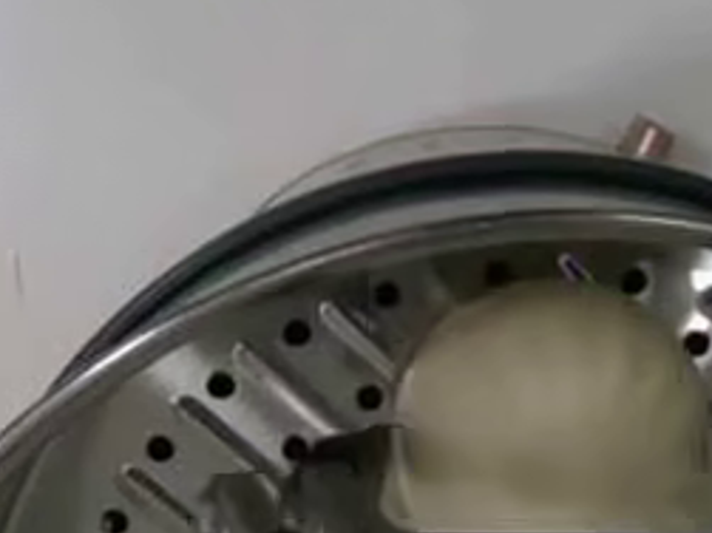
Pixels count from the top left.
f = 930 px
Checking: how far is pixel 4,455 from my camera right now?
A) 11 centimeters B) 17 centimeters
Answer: B) 17 centimeters
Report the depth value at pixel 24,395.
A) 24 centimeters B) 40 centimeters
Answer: B) 40 centimeters
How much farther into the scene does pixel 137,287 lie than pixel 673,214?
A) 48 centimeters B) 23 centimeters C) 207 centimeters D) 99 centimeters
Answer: B) 23 centimeters
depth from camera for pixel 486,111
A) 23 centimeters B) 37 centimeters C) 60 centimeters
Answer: B) 37 centimeters
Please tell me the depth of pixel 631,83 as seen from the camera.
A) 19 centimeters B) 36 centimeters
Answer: B) 36 centimeters
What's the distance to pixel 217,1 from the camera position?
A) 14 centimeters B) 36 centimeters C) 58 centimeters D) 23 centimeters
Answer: B) 36 centimeters
